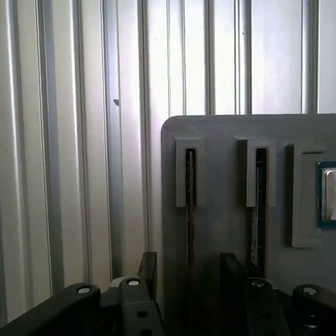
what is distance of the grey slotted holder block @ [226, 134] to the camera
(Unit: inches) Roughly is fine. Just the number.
7
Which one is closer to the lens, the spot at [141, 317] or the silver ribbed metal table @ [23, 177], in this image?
spot at [141, 317]
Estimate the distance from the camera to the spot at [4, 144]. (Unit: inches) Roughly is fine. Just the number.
7
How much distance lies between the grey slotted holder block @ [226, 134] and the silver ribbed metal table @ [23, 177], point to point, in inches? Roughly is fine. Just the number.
5
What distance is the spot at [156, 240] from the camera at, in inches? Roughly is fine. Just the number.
7
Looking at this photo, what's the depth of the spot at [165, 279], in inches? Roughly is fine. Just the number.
7
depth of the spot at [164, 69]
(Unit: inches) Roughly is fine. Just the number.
7
